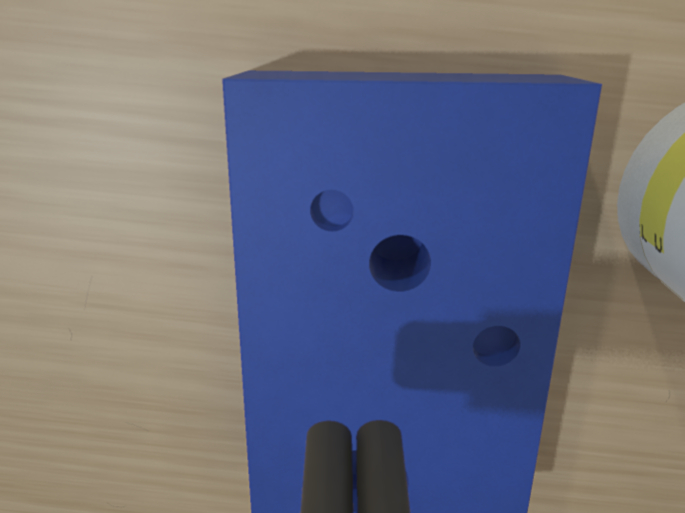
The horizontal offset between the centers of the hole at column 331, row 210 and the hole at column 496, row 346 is 5.8 cm.
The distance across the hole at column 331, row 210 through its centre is 1.1 cm.
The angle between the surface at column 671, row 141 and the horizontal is 89 degrees.
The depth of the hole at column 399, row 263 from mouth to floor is 2.2 cm.
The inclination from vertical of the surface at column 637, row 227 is 1 degree.
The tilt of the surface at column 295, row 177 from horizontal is 0 degrees.
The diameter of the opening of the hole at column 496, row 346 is 1.3 cm.
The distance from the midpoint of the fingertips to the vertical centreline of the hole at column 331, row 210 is 4.5 cm.
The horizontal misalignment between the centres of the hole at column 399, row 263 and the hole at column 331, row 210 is 2.2 cm.
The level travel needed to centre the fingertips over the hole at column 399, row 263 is 3.2 cm.
